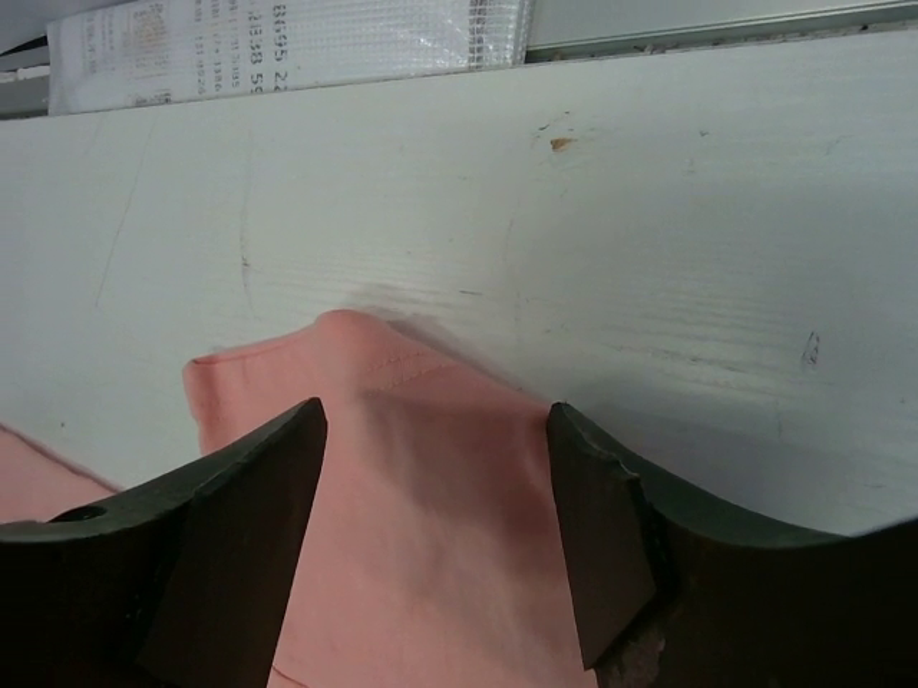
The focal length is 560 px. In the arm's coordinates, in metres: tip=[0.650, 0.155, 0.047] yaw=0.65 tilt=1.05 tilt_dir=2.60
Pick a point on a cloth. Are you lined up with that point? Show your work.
Cloth: pixel (432, 581)
Going straight down, the gripper lands at: (467, 412)
Gap right in the image ≈ -0.016 m
Gap up in the image ≈ -0.054 m
Image right, in the arm's axes = (cos(yaw), sin(yaw)) = (cos(0.65), sin(0.65)) = (0.796, 0.605)
Image up, in the arm's axes = (-sin(yaw), cos(yaw)) = (-0.605, 0.796)
Move = gap right × image right + gap up × image up = -0.016 × (0.796, 0.605) + (-0.054) × (-0.605, 0.796) = (0.020, -0.053) m
New position = tip + move = (0.650, 0.155) + (0.020, -0.053) = (0.670, 0.102) m
Distance to move = √(0.020² + (-0.053)²) = 0.057 m
Lined up (within 0.02 m)? 0.057 ≥ 0.02, so no
